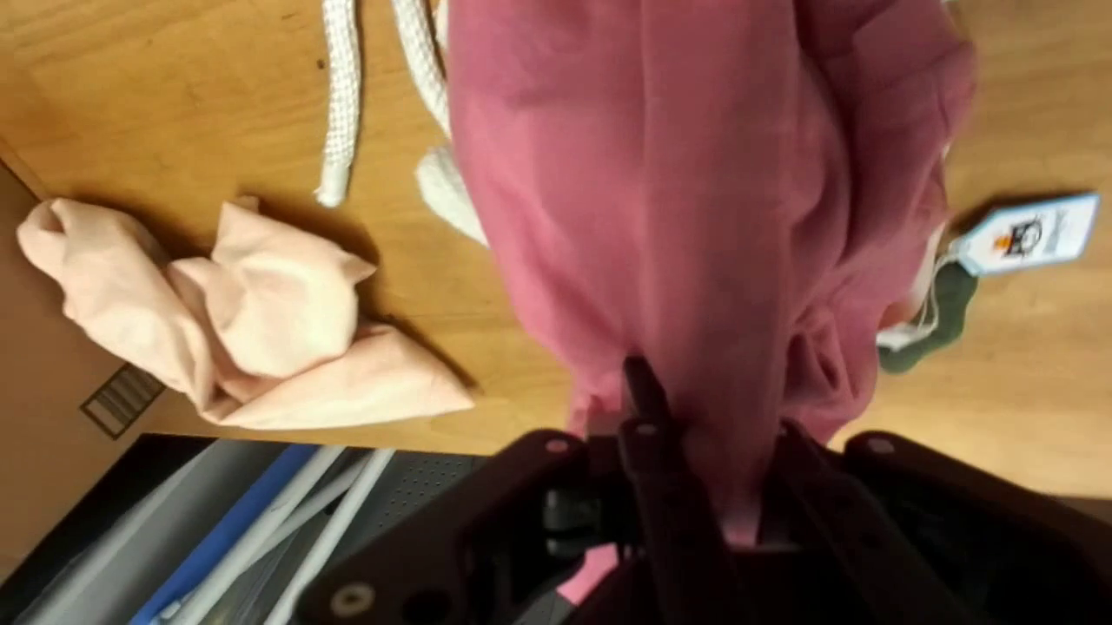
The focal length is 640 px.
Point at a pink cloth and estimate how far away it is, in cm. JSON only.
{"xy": [696, 216], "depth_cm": 12.7}
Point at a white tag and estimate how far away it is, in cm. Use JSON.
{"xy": [1029, 233], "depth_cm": 27.1}
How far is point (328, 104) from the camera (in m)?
0.33
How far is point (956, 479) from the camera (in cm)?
11.0
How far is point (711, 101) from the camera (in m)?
0.13
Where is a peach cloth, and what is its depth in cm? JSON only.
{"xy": [278, 322], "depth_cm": 39.1}
